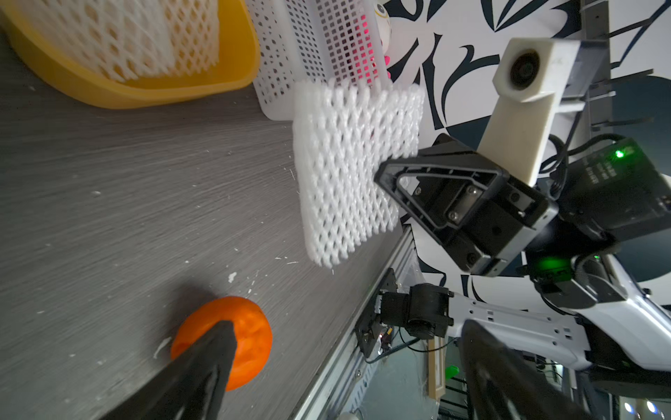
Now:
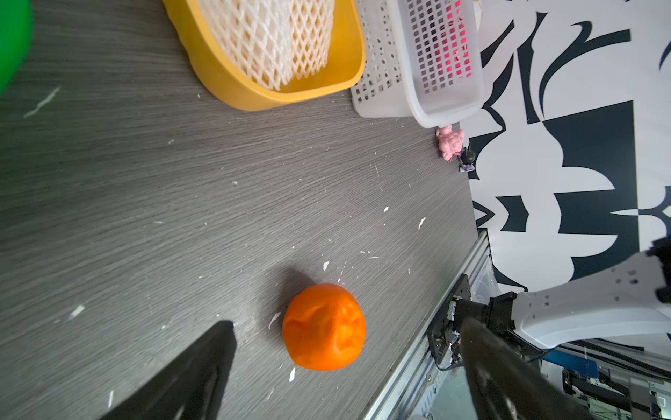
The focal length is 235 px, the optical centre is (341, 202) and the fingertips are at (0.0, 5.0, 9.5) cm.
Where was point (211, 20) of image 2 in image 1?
out of view
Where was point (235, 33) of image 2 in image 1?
[62, 13]
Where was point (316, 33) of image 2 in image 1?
[205, 27]
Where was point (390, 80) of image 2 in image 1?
[289, 83]
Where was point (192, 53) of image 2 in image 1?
[11, 36]
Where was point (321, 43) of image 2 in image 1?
[211, 38]
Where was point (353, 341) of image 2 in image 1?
[254, 353]
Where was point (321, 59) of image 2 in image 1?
[213, 55]
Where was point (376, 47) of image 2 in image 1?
[273, 48]
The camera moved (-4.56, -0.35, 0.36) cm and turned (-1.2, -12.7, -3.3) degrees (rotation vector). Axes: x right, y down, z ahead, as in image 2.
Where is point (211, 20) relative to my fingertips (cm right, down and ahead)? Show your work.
In image 1: out of view, so can't triangulate
Depth ~ 14.1 cm
Right of the camera ~ -7.8 cm
Down from the camera ~ -10.2 cm
From the fingertips = (right, down, depth) - fingertips = (-7.8, -10.2, 14.1) - (0.0, 5.0, 9.5) = (-7.8, -15.2, 4.6) cm
Between the fingers? no
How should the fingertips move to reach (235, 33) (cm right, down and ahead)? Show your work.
In image 1: (62, 13)
Lens distortion: small
Without the rotation = (62, 13) rotated by (1.2, 12.7, 3.3) degrees = (168, 30)
Parallax in x = 168 - 235 = -67 px
Pixels from centre = 168 - 341 = -173 px
Depth = (focal length * move right - pixels from centre * move ahead) / parallax = (235 * (-4.56) - (-173) * 0.36) / (-67) = (-1071.6 - (-62.28)) / (-67) = -1009.32 / (-67) = 15.1 cm
Right of the camera ~ -6.8 cm
Down from the camera ~ -10.2 cm
From the fingertips = (right, down, depth) - fingertips = (-6.8, -10.2, 15.1) - (0.0, 5.0, 9.5) = (-6.8, -15.2, 5.6) cm
Between the fingers? no
